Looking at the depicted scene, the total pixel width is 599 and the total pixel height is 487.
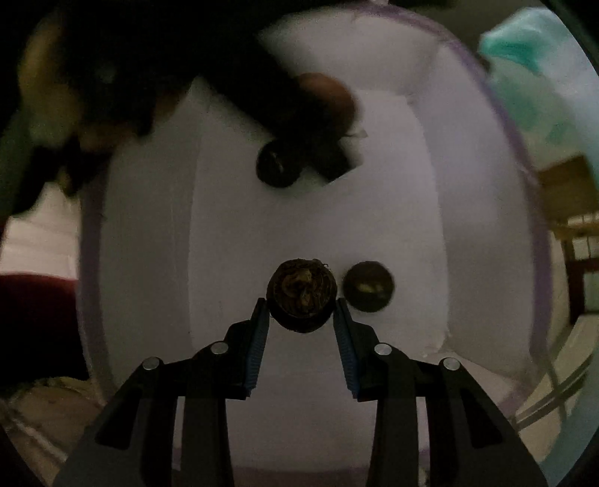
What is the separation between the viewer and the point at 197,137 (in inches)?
7.52

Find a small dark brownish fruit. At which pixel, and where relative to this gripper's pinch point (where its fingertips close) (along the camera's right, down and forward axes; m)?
[301,295], offset (-0.001, -0.014, -0.021)

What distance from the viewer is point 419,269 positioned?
18.2 centimetres

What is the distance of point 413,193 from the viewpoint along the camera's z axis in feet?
0.623

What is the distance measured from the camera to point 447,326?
17.5cm

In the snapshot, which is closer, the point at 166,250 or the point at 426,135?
the point at 166,250

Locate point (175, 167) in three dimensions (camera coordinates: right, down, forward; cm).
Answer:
(-10.8, -7.0, 16.9)

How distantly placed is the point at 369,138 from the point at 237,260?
0.164m

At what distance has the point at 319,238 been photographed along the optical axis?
18.4cm

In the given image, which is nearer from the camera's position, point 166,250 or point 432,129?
point 166,250

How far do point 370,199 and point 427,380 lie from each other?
15.5 cm

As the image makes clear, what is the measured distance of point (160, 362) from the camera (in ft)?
0.217

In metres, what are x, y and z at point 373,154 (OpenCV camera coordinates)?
(0.067, -0.087, 0.194)

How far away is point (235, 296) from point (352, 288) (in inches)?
3.61

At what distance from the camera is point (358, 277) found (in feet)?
0.547

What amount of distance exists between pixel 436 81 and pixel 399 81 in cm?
5.4

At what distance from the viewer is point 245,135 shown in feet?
0.633

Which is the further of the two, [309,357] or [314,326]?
[309,357]
